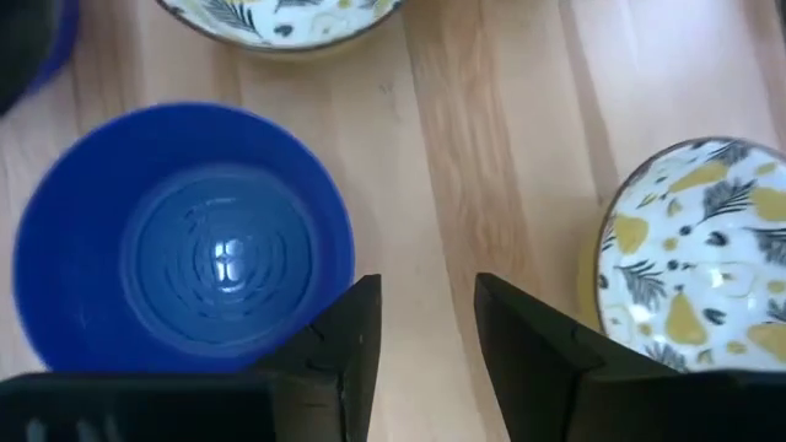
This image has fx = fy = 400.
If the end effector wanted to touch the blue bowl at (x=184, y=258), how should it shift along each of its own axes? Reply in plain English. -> Using the gripper's own axes, the move from the fingertips to the blue bowl at (x=184, y=258) is 11.1 cm left, 2.4 cm down and 7.5 cm forward.
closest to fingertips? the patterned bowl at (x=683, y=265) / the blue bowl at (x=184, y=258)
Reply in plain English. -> Between the blue bowl at (x=184, y=258) and the patterned bowl at (x=683, y=265), the end-of-arm tool is nearest to the blue bowl.
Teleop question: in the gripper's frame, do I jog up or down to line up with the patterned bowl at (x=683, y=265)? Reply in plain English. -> In the tool frame, pointing straight at the patterned bowl at (x=683, y=265) requires the gripper to move down.
